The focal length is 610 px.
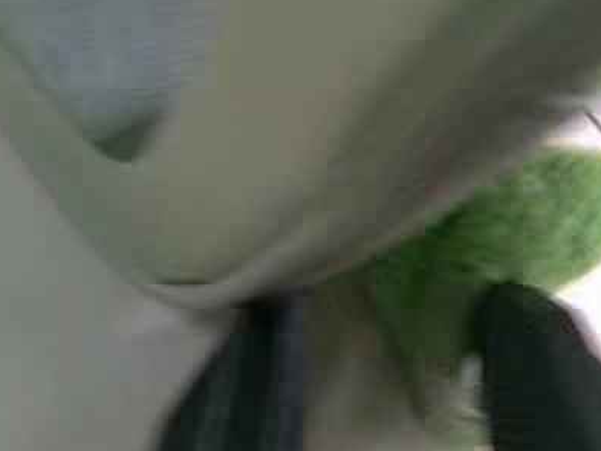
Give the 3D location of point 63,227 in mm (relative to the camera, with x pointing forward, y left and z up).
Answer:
(99, 38, 0)

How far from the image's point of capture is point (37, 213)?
0.099 metres

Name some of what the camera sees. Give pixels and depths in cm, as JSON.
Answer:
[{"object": "green plush keychain", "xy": [511, 237], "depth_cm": 8.6}]

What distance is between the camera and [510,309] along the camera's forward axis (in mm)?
77

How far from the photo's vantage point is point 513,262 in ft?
0.283

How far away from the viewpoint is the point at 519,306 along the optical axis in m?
0.076

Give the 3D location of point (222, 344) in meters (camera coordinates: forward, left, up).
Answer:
(0.070, 0.009, -0.014)

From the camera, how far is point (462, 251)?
86 mm

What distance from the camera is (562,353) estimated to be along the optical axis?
0.071 m

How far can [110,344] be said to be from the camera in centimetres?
9.3

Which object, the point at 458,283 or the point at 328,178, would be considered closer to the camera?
the point at 328,178

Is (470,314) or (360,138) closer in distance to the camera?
(360,138)

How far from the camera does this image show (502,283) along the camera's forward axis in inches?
3.23
